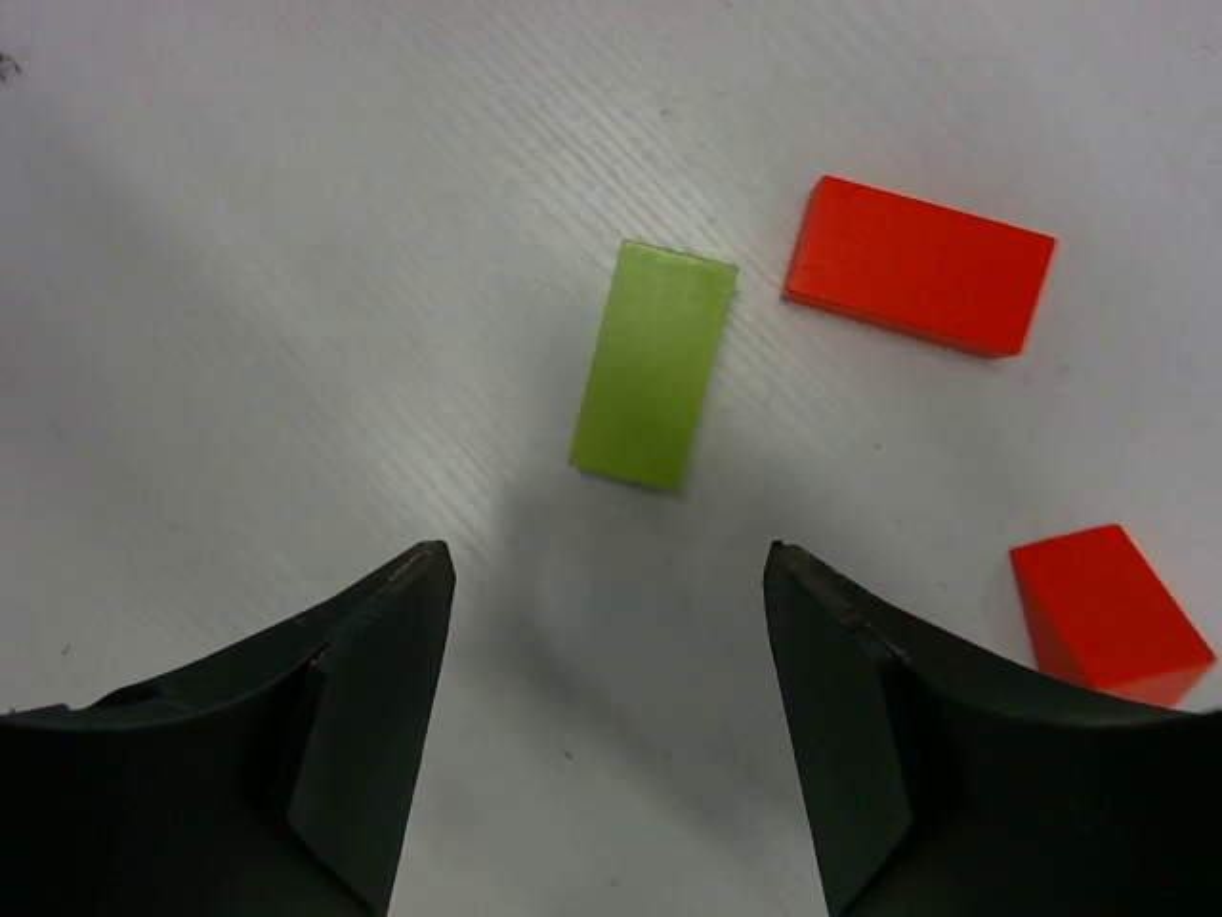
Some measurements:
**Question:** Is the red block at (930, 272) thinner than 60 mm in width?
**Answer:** yes

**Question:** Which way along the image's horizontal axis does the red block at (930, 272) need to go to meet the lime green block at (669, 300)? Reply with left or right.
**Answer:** left

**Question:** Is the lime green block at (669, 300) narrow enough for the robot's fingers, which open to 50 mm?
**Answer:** yes

